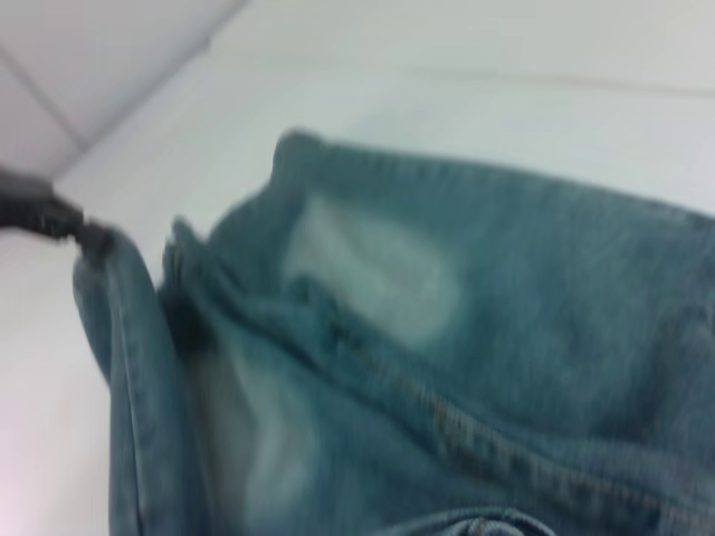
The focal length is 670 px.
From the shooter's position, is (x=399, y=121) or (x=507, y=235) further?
(x=399, y=121)

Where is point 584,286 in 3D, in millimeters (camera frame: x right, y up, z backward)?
(114, -9, -353)

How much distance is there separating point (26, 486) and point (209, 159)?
343 millimetres

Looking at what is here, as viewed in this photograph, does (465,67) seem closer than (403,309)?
No

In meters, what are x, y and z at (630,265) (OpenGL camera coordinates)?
(0.136, 0.002, -0.349)

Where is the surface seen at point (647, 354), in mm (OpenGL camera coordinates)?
(128, -39, -309)

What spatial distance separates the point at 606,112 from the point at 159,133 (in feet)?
1.737

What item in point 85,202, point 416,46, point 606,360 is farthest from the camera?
point 85,202

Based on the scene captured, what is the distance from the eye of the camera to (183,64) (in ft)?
2.978

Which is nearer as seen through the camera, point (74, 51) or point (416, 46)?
point (416, 46)

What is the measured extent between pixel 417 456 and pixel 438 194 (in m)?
0.196

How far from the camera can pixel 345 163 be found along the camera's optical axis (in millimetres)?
532

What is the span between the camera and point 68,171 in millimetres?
841

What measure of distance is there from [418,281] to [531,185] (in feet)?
0.310

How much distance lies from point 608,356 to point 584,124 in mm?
181

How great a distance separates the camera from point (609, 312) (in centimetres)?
33.5

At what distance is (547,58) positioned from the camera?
1.653 feet

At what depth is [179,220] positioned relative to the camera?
0.538 meters

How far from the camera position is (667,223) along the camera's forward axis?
35.7 centimetres

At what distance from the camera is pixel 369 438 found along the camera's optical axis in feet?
1.126

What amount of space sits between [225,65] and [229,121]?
0.148 meters

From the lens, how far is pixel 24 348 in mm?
602

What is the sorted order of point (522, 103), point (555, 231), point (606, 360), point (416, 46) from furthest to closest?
1. point (416, 46)
2. point (522, 103)
3. point (555, 231)
4. point (606, 360)
